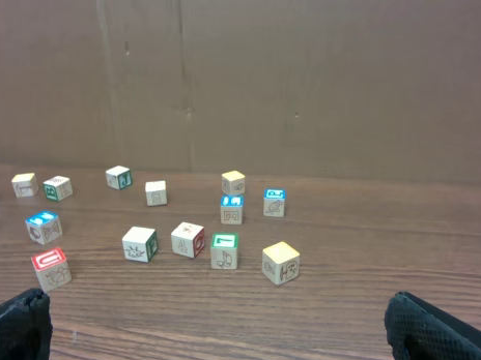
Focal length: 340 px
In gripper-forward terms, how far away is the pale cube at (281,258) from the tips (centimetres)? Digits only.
22.2

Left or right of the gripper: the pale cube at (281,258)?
right

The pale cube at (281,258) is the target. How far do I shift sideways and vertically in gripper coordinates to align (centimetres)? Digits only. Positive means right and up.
[5.7, -14.8]

